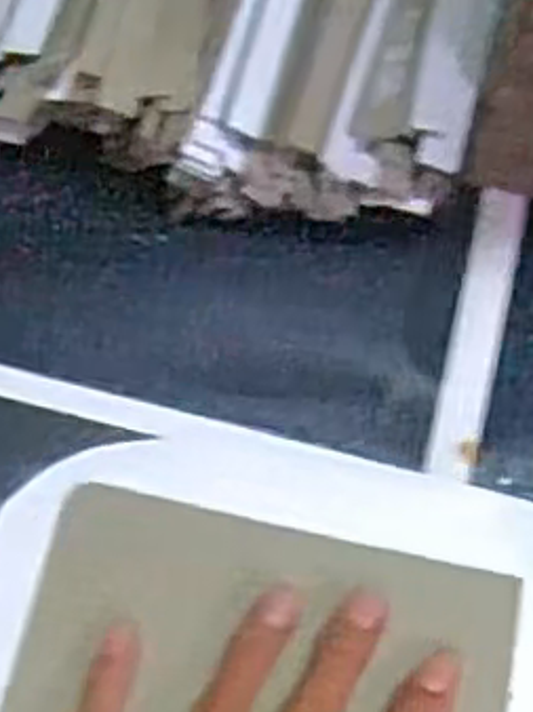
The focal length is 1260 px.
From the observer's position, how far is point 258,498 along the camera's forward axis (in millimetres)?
397

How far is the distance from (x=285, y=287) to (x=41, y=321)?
88mm

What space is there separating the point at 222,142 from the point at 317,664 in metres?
0.17

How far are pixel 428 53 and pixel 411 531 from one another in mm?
161

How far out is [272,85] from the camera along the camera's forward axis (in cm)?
42.4

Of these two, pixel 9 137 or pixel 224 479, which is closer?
pixel 224 479

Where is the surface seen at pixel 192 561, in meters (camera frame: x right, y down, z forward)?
(-0.023, 0.063, 0.386)

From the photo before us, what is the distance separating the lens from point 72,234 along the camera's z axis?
1.486ft

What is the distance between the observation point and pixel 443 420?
419 mm

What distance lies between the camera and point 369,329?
0.45 meters

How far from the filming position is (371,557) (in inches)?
15.19

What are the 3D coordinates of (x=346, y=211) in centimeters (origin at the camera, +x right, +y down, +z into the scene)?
(2.7, -4.8, 42.8)

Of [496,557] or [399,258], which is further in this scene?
[399,258]

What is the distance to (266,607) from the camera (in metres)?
0.38

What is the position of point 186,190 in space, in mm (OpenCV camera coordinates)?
(-27, -56, 432)

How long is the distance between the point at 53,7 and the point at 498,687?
0.872 ft

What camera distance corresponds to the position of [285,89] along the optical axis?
42.3 centimetres

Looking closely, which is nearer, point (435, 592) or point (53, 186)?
point (435, 592)

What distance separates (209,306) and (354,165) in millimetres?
74

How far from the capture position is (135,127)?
1.371 ft

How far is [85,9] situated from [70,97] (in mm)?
32
